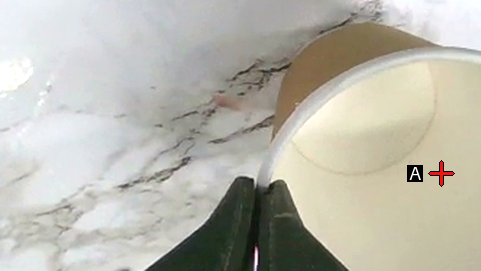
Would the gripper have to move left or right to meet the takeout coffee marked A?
right
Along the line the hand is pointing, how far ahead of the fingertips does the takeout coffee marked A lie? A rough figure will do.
roughly 4 centimetres
